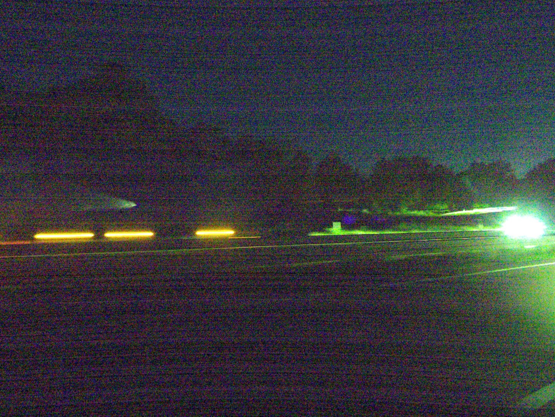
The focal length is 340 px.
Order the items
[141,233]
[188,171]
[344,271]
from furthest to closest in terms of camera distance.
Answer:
[188,171]
[141,233]
[344,271]

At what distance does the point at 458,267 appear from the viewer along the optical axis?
9.56 metres

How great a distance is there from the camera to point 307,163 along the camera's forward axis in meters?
50.4

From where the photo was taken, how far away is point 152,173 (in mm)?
13253

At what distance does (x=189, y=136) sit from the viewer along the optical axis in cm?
4144

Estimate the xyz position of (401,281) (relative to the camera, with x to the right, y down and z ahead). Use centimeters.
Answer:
(266, 152, 752)

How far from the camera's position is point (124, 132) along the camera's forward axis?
2421 centimetres

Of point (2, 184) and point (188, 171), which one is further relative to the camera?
point (188, 171)

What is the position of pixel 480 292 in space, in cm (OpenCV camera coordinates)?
(387, 154, 673)

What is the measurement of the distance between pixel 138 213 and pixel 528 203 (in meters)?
81.5

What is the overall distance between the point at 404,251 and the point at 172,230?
29.2 feet

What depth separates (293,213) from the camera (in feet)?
170

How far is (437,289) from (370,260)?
3.00m

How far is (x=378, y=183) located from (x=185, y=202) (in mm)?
63550

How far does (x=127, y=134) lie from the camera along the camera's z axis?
24409 mm

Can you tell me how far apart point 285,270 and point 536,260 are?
884cm

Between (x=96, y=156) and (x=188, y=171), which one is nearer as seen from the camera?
(x=96, y=156)

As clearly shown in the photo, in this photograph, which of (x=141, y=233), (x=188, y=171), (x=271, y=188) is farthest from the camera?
(x=271, y=188)

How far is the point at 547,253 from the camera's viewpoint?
12942 millimetres

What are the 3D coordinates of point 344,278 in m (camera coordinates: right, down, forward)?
(1.49, 1.51, 7.73)

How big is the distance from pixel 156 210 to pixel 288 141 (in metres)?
29.0

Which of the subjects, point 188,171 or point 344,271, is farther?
point 188,171

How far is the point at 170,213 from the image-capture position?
1360cm
